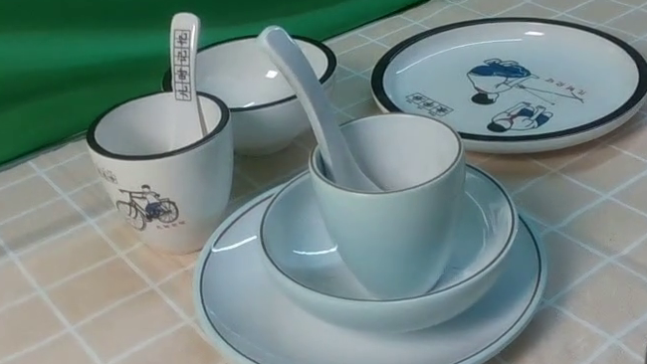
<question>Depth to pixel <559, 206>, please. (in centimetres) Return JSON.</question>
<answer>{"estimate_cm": 52.4}</answer>
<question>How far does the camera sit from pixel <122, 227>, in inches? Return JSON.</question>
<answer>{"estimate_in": 21.8}</answer>
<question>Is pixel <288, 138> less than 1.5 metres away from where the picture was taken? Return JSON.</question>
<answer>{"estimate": true}</answer>
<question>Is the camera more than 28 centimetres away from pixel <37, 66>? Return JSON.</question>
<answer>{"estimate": true}</answer>
